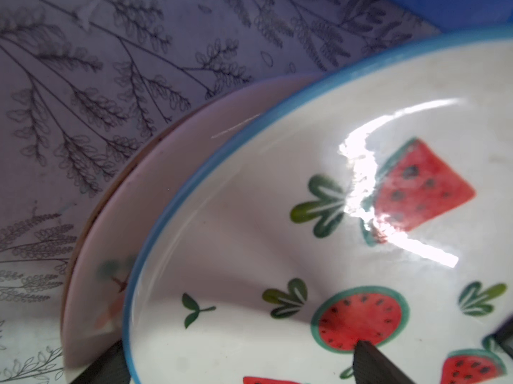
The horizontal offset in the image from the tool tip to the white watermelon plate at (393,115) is 1.6 inches to the right.
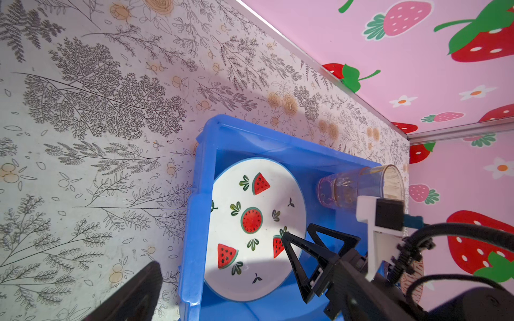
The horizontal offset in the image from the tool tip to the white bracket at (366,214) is 5.8 inches to the right.
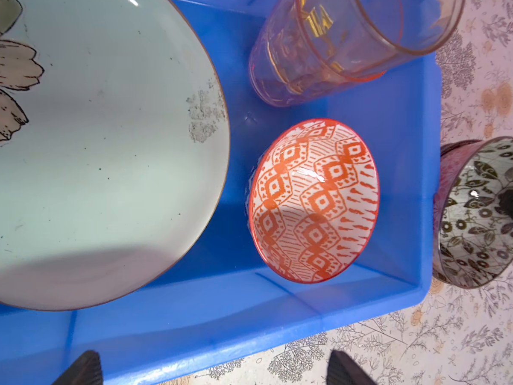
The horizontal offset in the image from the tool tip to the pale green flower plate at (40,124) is 4.2 inches to the left.
